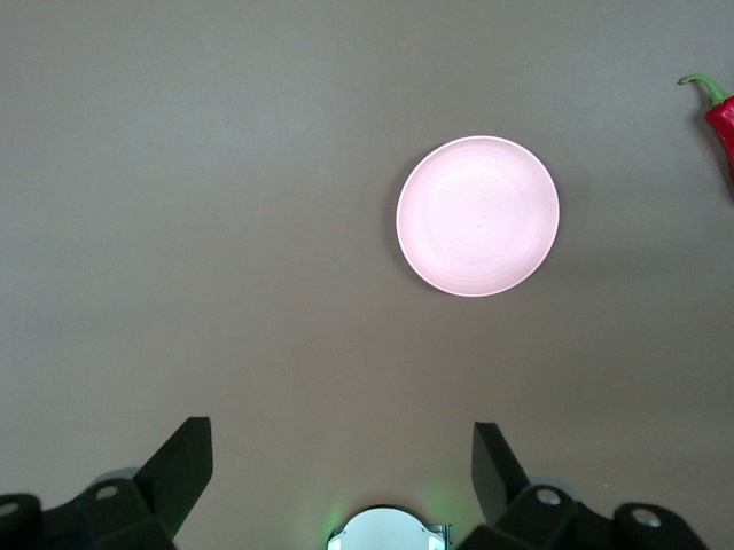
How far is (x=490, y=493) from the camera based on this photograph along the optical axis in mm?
127

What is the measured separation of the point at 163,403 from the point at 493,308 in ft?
1.68

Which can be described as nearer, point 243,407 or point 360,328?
point 360,328

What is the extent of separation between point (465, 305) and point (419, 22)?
1.164ft

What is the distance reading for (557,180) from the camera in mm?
553

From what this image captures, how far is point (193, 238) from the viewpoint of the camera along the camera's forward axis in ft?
1.98

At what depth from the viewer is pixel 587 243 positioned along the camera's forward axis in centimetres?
57.2

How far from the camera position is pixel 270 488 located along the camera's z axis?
70.6 centimetres

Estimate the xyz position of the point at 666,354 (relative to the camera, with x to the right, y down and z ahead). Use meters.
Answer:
(0.406, 0.102, 0.604)

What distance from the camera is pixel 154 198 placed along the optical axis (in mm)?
589

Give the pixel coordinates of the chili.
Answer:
(723, 115)

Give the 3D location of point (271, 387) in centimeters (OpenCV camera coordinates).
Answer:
(-14.7, 16.0, 65.7)

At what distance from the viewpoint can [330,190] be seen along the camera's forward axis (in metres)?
0.57

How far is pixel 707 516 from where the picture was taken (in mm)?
666

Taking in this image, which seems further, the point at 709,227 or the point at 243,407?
the point at 243,407

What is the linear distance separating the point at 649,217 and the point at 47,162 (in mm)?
786

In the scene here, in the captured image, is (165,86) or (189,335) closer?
(165,86)

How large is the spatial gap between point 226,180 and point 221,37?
0.17 meters

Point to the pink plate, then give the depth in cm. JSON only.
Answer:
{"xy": [478, 217], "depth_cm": 56.6}
